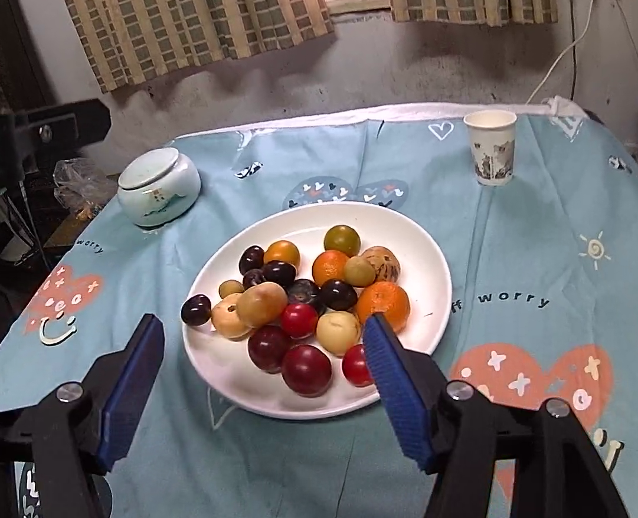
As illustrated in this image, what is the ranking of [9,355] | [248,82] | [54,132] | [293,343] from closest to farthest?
[54,132] → [293,343] → [9,355] → [248,82]

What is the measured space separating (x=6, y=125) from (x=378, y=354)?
125mm

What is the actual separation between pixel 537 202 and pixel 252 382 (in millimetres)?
372

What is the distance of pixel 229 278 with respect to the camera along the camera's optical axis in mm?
387

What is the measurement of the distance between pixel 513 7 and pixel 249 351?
936mm

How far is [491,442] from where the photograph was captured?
6.7 centimetres

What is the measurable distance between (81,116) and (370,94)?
1070 mm

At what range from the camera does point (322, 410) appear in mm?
243

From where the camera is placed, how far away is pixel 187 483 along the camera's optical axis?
242 mm

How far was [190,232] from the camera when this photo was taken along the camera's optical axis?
0.480 metres

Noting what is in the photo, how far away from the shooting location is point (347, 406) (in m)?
0.241

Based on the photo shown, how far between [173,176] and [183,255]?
0.128m

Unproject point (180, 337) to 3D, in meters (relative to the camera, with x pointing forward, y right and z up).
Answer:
(0.348, -0.139, -0.083)

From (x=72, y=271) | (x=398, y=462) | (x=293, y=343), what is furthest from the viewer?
(x=72, y=271)

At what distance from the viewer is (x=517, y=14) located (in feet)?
2.105

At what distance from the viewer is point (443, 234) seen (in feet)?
1.263

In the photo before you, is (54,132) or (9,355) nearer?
(54,132)

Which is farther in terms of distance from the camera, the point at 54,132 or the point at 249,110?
the point at 249,110

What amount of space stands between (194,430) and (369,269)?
8.16 inches

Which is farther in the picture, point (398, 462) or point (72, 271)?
point (72, 271)

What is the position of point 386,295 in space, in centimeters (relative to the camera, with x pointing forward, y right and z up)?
(29.3, 5.6, -3.0)

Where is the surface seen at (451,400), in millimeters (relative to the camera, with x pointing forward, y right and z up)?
(81, 33, -35)

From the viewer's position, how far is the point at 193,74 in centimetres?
107.1
